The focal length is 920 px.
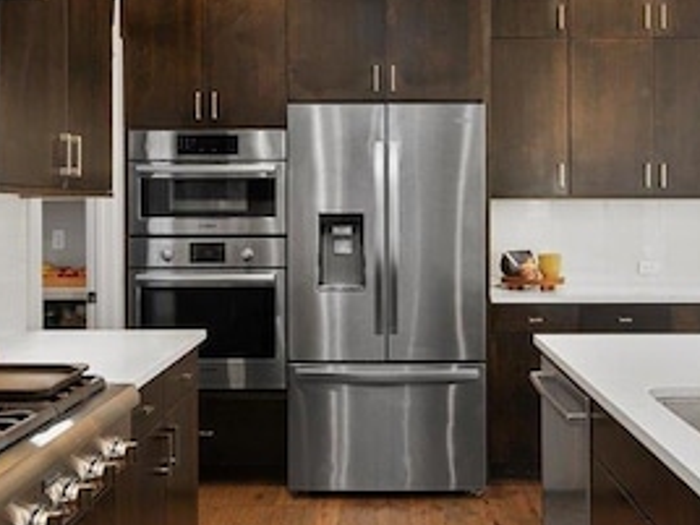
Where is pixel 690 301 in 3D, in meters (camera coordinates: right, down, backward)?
(1.59, 0.18, -4.27)

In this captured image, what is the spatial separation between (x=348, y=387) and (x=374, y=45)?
1564 millimetres

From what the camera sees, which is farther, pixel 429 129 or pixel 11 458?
pixel 429 129

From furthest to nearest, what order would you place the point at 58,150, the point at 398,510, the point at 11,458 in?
the point at 398,510 > the point at 58,150 > the point at 11,458

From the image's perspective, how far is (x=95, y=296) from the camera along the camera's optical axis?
4672 millimetres

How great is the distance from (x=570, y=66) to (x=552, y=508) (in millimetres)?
2556

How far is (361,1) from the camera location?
4206 millimetres

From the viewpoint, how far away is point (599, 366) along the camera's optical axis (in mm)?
2314

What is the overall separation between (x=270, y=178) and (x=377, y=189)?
0.49 metres

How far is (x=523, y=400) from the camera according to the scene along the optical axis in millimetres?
4346

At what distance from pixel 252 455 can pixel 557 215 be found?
200cm

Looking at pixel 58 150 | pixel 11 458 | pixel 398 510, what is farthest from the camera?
pixel 398 510

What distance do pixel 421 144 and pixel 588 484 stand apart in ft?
7.11

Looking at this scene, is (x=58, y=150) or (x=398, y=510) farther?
(x=398, y=510)

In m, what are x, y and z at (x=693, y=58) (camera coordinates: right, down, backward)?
(1.74, -1.03, -4.55)

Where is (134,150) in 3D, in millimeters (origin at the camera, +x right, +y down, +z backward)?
(-994, -526, -4293)

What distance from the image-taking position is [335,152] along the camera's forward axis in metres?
4.16

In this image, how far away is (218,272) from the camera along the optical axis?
425cm

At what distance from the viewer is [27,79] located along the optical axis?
230 centimetres

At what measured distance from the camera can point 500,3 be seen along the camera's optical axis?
14.9 ft

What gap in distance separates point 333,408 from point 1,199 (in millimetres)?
1830

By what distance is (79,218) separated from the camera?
557 cm

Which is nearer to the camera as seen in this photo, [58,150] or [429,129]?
[58,150]
